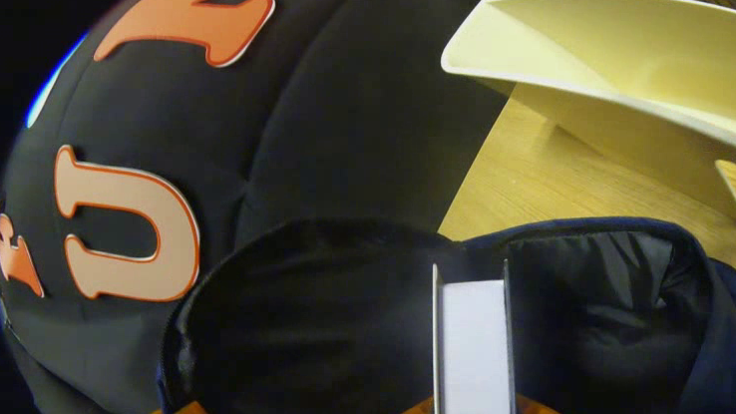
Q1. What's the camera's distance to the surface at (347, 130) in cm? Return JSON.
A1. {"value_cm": 41.3}

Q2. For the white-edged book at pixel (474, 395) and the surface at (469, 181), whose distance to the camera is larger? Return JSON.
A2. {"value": "surface at (469, 181)"}

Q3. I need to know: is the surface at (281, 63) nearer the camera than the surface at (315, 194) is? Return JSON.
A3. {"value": true}

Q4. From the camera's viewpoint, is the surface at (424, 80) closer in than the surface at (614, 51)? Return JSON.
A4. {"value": false}

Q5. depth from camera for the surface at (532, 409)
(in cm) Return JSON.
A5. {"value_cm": 8.7}

